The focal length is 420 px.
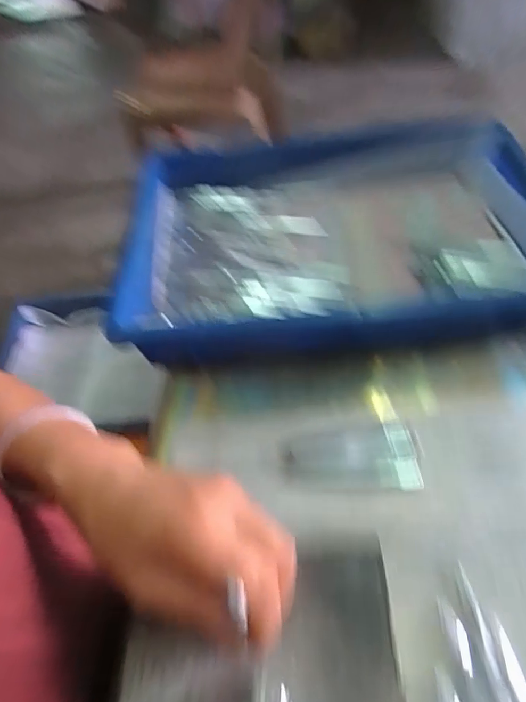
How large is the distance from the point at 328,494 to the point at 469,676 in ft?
0.450

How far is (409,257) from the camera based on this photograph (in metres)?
0.441

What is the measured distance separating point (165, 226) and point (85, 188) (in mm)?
1406

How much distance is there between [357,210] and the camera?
0.506 metres

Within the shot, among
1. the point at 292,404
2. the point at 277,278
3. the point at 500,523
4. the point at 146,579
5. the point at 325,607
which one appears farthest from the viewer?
the point at 277,278

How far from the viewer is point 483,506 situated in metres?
0.299

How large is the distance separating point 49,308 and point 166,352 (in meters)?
0.542

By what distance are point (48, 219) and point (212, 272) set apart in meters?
1.438

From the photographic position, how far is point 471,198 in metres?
0.488

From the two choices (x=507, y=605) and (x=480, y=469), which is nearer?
(x=507, y=605)

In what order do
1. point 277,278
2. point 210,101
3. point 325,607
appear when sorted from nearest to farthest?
point 325,607 → point 277,278 → point 210,101

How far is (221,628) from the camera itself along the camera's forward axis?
8.28 inches

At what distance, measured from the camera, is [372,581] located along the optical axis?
0.783 ft

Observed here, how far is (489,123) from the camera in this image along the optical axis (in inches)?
17.93

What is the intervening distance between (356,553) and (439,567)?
77mm

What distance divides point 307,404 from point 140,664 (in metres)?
0.211

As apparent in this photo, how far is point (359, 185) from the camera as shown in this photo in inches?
20.39

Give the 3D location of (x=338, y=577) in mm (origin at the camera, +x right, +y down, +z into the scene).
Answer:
(45, 132, 243)

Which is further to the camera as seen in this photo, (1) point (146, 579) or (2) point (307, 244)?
(2) point (307, 244)

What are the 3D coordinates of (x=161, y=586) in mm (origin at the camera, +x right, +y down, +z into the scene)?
(-49, 115, 212)

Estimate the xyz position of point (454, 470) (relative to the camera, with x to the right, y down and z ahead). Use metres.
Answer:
(0.151, 0.093, 0.318)

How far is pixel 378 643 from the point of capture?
0.222 m

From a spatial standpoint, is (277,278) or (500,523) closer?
(500,523)
